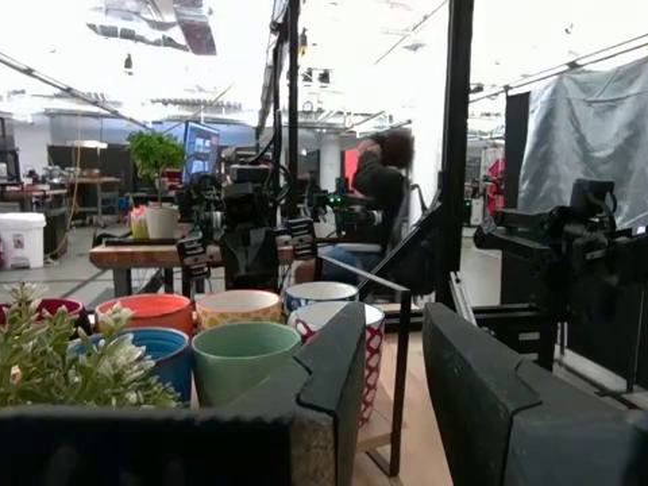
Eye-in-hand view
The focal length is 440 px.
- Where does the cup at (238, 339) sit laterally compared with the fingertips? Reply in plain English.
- Laterally, the cup at (238, 339) lies away from the gripper tips by 11.3 cm left.
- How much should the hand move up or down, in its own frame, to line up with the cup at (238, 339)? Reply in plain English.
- The up/down offset of the cup at (238, 339) from the tool axis, in the gripper frame, is 14.3 cm down.
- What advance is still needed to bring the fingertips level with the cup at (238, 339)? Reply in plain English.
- Projected onto the approach axis, the distance from the fingertips to the cup at (238, 339) comes to 22.2 cm.
